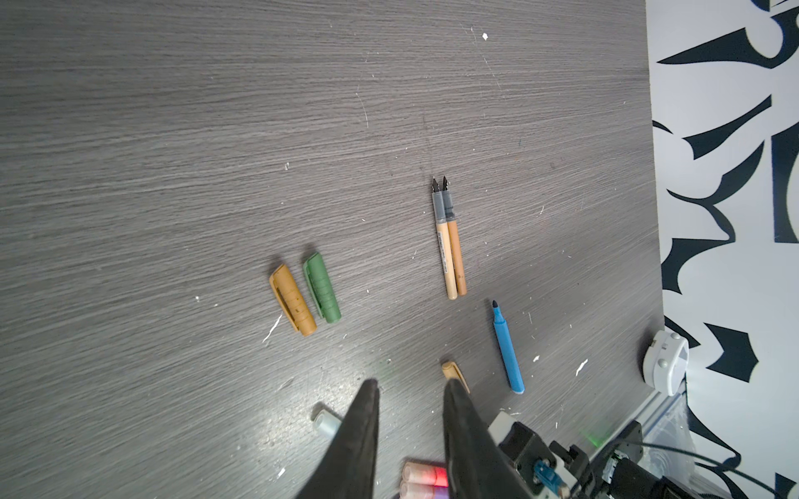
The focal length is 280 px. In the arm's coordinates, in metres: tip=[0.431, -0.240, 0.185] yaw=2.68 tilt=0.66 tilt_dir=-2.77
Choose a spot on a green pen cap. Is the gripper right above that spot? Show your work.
Green pen cap: at (317, 277)
Spot straight below the gripper: (318, 304)
Offset right in the picture ≈ -0.001 m
Offset up in the picture ≈ 0.022 m
Picture right, in the arm's axes = (cos(yaw), sin(yaw)) = (cos(2.68), sin(2.68)) = (-0.895, 0.445)
Picture up, in the arm's axes = (-sin(yaw), cos(yaw)) = (-0.445, -0.895)
Move = offset right · picture right + offset up · picture up = -0.001 · (-0.895, 0.445) + 0.022 · (-0.445, -0.895) = (-0.009, -0.020) m
New position = tip + move = (0.431, -0.240) + (-0.009, -0.020) = (0.422, -0.260) m
Distance to move = √((-0.009)² + (-0.020)²) = 0.022 m
Lined up (within 0.02 m)? 0.022 ≥ 0.02, so no
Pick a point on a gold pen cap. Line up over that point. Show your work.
Gold pen cap: at (281, 281)
Spot straight below the gripper: (318, 304)
Offset right in the picture ≈ -0.028 m
Offset up in the picture ≈ 0.021 m
Picture right, in the arm's axes = (cos(yaw), sin(yaw)) = (cos(2.68), sin(2.68)) = (-0.895, 0.445)
Picture up, in the arm's axes = (-sin(yaw), cos(yaw)) = (-0.445, -0.895)
Move = offset right · picture right + offset up · picture up = -0.028 · (-0.895, 0.445) + 0.021 · (-0.445, -0.895) = (0.016, -0.031) m
New position = tip + move = (0.431, -0.240) + (0.016, -0.031) = (0.447, -0.271) m
Distance to move = √(0.016² + (-0.031)²) = 0.035 m
Lined up before the move (within 0.02 m)? 0.035 ≥ 0.02, so no
